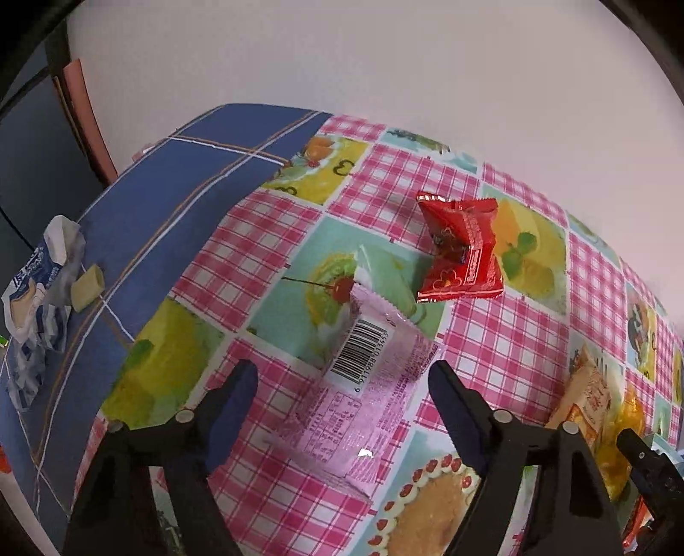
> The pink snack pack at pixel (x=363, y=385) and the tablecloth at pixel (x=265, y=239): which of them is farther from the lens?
tablecloth
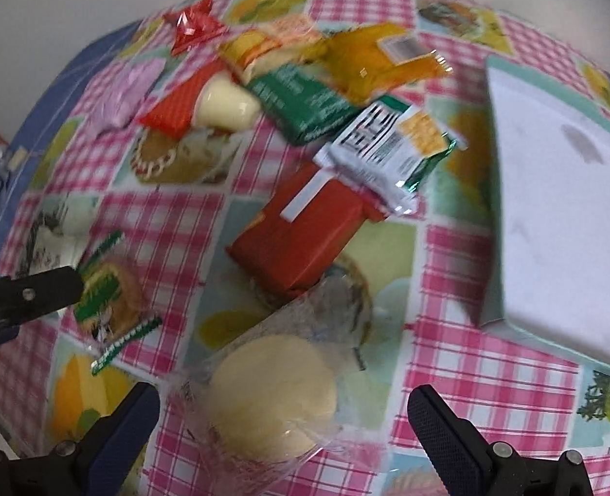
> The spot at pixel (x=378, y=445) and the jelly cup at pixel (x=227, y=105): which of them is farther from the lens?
jelly cup at pixel (x=227, y=105)
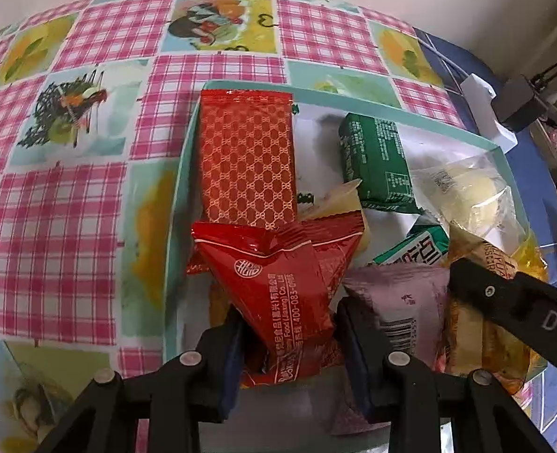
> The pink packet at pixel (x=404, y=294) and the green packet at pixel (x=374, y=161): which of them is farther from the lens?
green packet
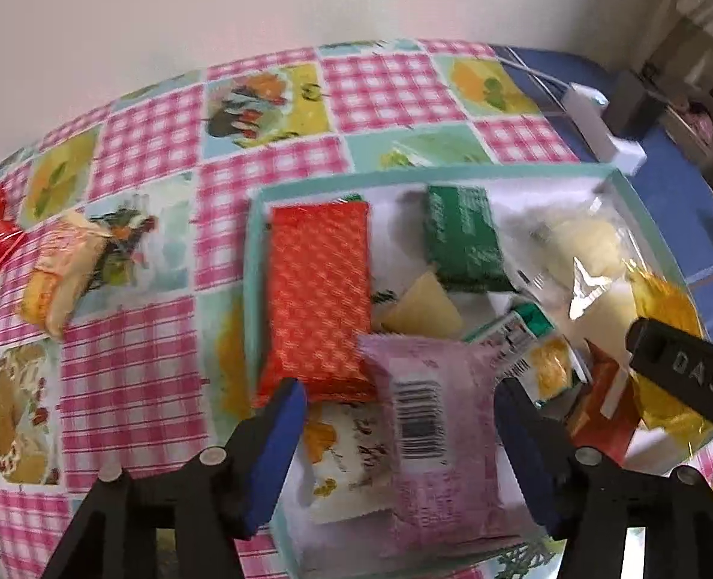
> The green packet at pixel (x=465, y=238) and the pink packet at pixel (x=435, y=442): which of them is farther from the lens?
green packet
